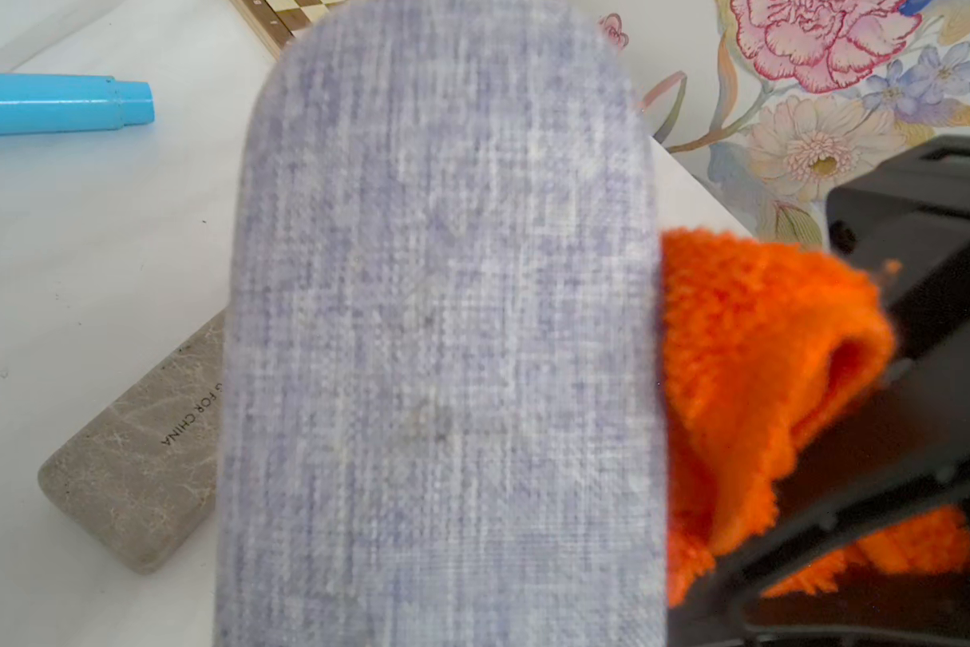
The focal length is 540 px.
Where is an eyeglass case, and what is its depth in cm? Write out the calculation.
Pixel: (435, 383)
Opposite edges: (224, 412), (663, 414)
Size in pixels = sqrt((663 - 224)^2 + (414 - 412)^2) = 439 px
Actual size ≈ 5.7 cm
Depth = focal length * actual size / size in pixels = 540 * 5.7 / 439 = 7.0 cm
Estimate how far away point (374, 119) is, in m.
0.066
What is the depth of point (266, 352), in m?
0.068
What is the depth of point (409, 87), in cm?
6.6
